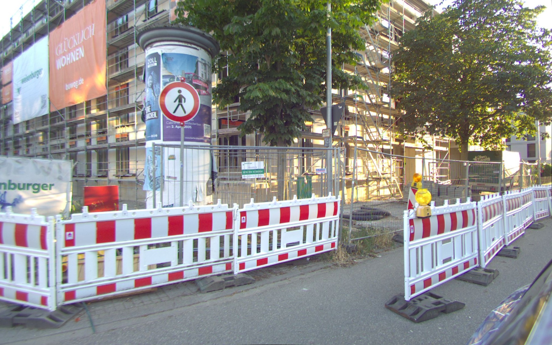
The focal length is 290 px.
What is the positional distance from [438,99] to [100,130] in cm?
2073

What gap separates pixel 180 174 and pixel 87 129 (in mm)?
20168

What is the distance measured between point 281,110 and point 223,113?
7011 millimetres

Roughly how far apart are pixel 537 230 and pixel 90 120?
79.3ft

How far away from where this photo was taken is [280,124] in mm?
7357

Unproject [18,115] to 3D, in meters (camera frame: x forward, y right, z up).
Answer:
(26.53, -23.55, 4.84)

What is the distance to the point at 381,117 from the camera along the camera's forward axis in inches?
734

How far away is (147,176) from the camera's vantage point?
573 centimetres

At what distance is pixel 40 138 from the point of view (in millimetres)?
26856

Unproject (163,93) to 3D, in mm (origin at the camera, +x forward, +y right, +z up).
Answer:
(4177, -1599, 1067)

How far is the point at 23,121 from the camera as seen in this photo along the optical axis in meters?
29.4

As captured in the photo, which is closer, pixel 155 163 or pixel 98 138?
pixel 155 163

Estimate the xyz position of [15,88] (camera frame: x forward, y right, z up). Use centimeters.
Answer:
(2719, -2447, 736)

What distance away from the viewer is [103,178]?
61.0 feet

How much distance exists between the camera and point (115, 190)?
9973 millimetres

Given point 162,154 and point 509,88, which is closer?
point 162,154

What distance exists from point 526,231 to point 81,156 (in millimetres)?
25854

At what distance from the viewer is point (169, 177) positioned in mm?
4843

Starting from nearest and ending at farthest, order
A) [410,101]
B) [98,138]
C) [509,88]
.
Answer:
1. [509,88]
2. [410,101]
3. [98,138]

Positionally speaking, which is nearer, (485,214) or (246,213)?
(485,214)

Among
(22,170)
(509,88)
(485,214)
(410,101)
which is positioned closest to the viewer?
(485,214)

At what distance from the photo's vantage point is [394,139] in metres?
18.7

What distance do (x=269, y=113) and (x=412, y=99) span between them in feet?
39.3
